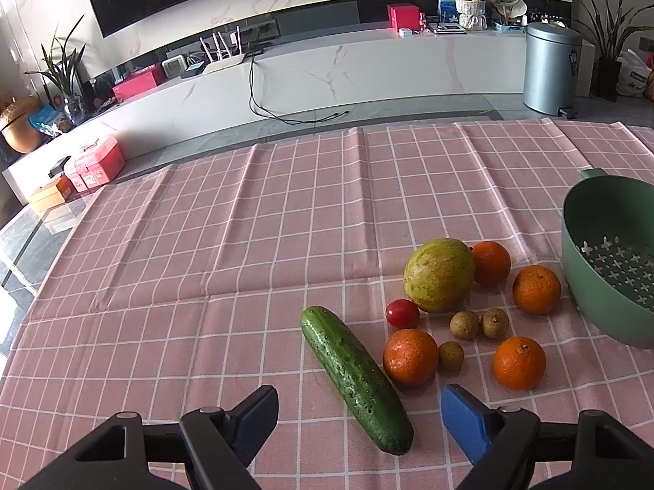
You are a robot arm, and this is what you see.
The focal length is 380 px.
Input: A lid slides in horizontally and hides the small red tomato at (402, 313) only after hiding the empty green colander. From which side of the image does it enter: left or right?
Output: right
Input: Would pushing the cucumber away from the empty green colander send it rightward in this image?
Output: no
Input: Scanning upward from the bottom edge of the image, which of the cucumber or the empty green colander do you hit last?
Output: the empty green colander
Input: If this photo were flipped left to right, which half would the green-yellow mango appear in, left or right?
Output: left
